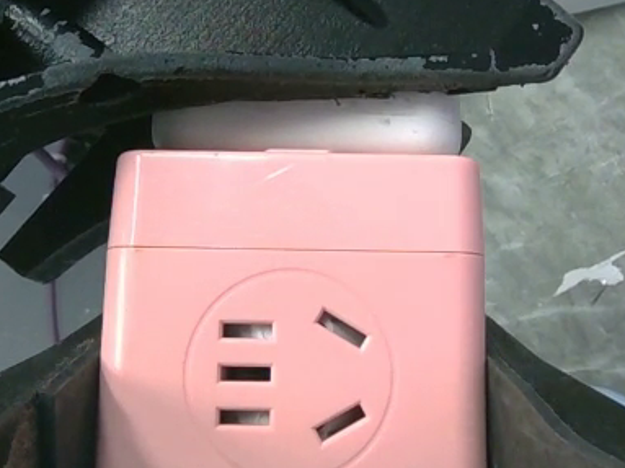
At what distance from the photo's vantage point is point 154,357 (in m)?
0.107

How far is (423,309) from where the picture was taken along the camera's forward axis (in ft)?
0.351

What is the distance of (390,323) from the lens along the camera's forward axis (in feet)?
0.350

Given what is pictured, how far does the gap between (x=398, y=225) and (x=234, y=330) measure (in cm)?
3.0

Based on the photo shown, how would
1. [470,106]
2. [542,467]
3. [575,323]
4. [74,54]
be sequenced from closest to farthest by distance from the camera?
1. [542,467]
2. [74,54]
3. [575,323]
4. [470,106]

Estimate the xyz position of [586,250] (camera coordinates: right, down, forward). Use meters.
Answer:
(0.133, 0.008, 0.341)

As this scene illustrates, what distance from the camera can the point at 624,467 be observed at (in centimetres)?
6.3

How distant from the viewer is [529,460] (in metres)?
0.086

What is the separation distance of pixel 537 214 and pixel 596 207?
0.028 m

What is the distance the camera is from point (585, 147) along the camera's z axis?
13.73 inches

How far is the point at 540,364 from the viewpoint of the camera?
10.4 centimetres

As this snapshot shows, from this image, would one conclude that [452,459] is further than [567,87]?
No

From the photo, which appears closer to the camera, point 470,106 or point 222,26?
point 222,26

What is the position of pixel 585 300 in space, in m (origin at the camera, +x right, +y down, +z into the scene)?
(0.131, 0.032, 0.338)

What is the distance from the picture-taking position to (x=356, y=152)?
11.3 cm

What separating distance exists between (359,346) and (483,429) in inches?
0.90

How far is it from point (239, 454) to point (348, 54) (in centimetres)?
6.5

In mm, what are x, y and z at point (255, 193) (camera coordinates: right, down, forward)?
(-9, -6, 112)

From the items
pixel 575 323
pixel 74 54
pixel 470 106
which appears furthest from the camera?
pixel 470 106

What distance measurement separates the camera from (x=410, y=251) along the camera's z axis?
109 millimetres

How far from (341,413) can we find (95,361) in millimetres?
38

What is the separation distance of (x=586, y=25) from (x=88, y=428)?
0.335m
